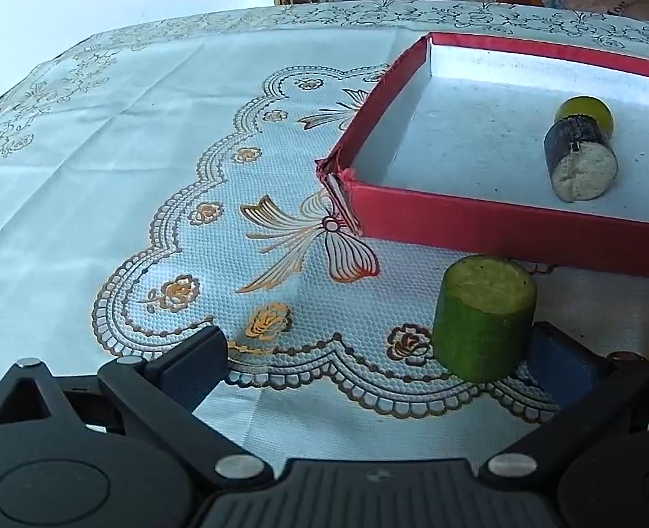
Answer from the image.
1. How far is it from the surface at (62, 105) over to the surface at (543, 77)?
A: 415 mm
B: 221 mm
A: 415 mm
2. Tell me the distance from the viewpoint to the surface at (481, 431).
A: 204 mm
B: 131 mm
B: 131 mm
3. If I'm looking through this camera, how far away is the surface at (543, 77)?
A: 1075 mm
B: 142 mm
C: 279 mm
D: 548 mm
C: 279 mm
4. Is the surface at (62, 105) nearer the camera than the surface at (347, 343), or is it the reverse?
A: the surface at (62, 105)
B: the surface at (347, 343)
B: the surface at (347, 343)
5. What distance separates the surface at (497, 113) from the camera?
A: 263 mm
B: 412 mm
A: 263 mm
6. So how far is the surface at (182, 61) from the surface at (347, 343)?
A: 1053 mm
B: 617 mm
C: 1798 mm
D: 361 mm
D: 361 mm
